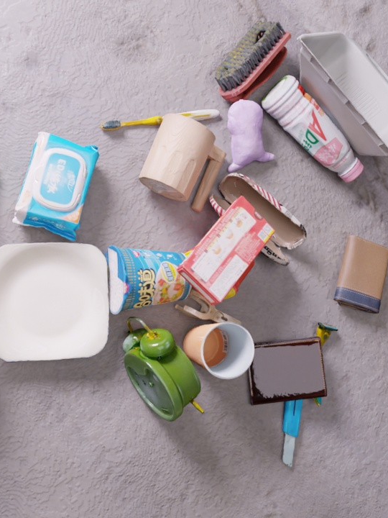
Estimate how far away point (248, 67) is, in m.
1.01
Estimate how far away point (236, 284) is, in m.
0.95
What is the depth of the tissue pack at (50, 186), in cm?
92.2
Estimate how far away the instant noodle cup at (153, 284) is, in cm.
95.0
